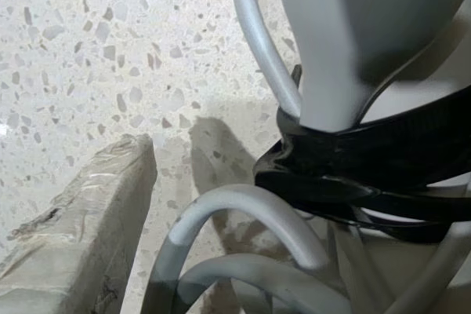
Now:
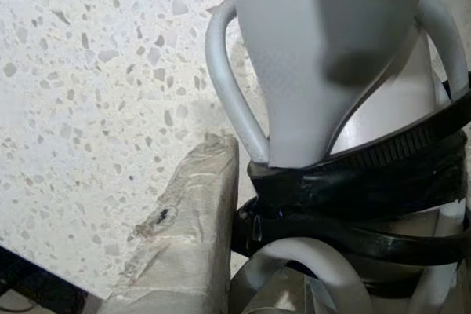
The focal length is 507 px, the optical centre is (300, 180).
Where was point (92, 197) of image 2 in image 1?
[45, 193]
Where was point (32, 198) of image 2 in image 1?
out of view
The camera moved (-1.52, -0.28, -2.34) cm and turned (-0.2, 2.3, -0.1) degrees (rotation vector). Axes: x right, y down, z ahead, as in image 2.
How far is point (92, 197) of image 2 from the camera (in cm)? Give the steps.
In image 1: (45, 193)
Lens distortion: small
Corrected for the turn = (45, 193) rotated by (0.2, -2.3, 0.1) degrees = (19, 191)
Shift in x = 19 − 92 = -73 px
Pixels from centre = 19 − 300 = -281 px
Depth = (focal length × move right − pixels from centre × move ahead) / shift = (507 × (-1.52) − (-281) × (-2.34)) / (-73) = (-770.64 − 657.54) / (-73) = -1428.18 / (-73) = 19.6 cm
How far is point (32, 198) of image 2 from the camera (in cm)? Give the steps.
In image 1: out of view, so can't triangulate
Estimated depth ≈ 19.8 cm
